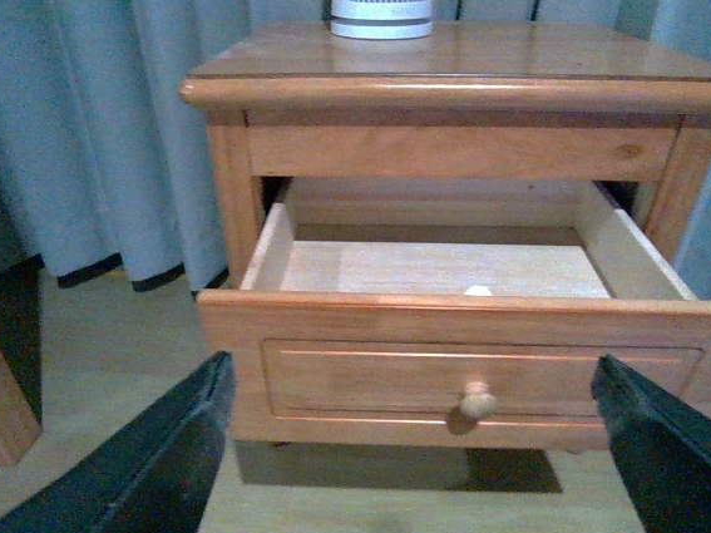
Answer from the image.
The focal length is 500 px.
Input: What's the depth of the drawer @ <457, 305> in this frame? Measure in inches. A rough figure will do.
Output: 13
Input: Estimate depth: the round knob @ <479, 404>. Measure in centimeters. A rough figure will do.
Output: 35
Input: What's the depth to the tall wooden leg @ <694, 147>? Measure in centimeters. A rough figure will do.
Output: 43
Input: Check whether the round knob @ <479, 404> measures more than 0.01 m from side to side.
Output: Yep
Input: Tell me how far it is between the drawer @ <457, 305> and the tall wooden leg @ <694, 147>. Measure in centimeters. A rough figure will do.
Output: 28
